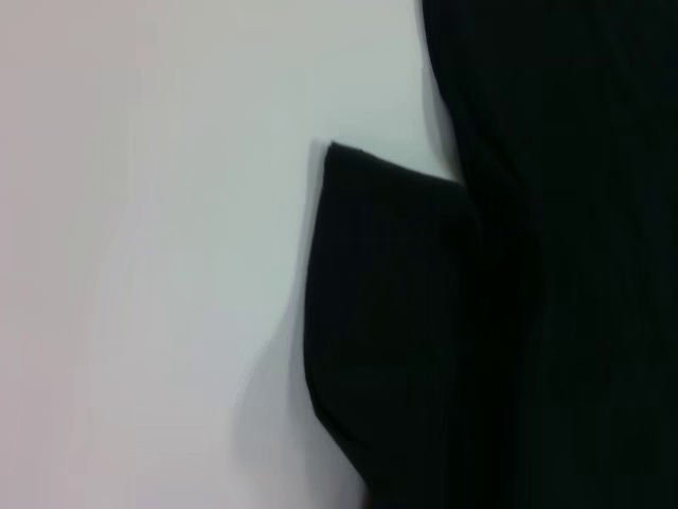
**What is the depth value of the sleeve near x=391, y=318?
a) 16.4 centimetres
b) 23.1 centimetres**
b)

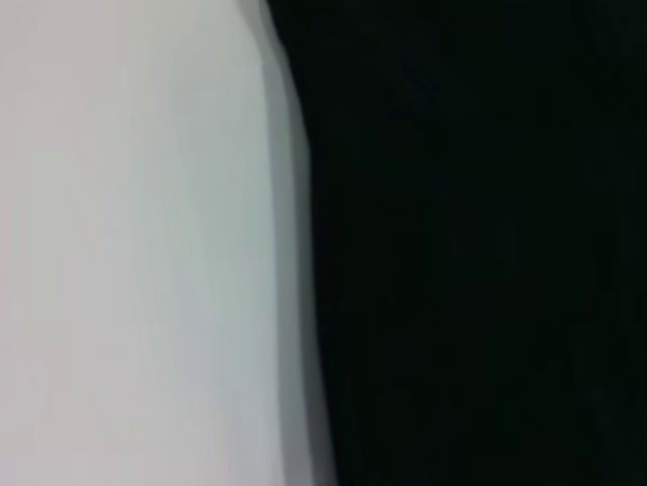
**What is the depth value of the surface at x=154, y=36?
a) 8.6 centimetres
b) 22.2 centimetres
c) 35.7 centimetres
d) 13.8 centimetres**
b)

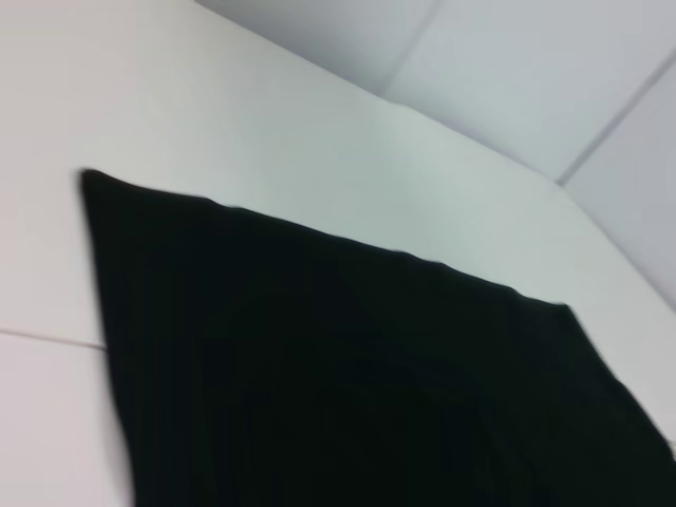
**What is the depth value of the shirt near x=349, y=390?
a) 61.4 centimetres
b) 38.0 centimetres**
b)

